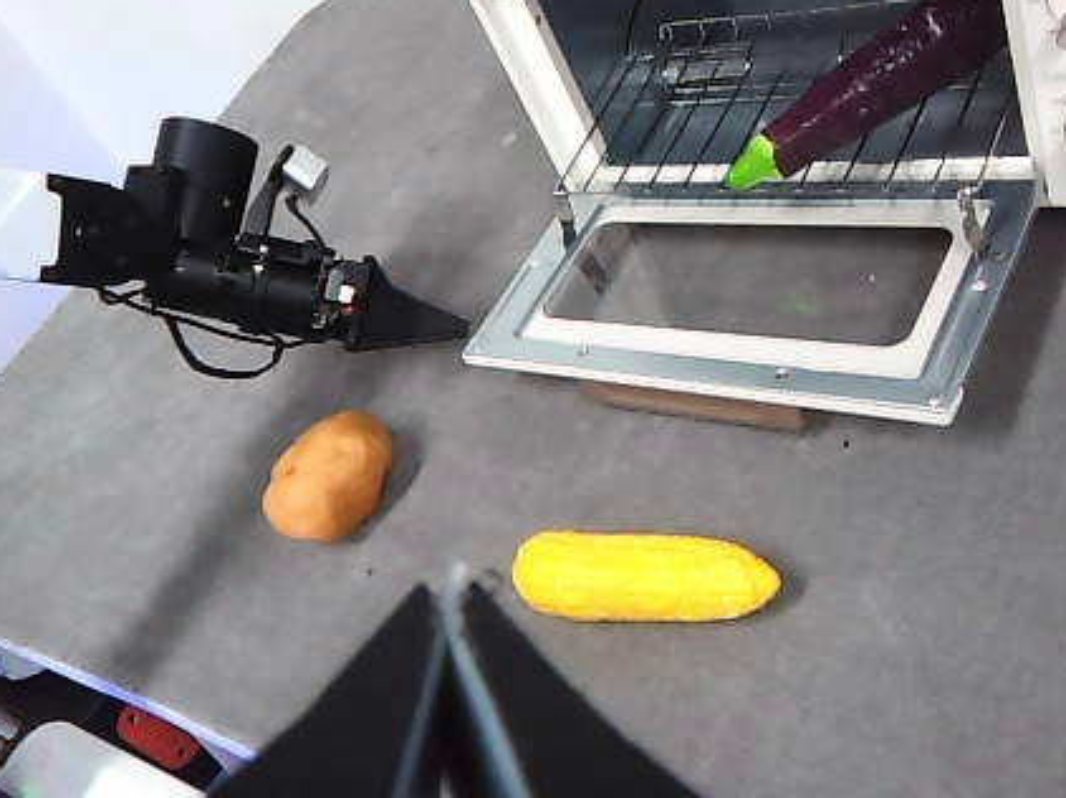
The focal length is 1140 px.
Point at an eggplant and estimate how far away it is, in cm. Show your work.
Position in the image: (951, 29)
Opposite edges: (843, 58), (887, 117)
Apparent size = √((887 - 843)² + (117 - 58)²) = 74 px
True size ≈ 3.8 cm
Depth = focal length · true size / apparent size = 1140 · 3.8 / 74 = 58.5 cm
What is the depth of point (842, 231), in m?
0.68
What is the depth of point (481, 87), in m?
0.98
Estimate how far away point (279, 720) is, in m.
0.64
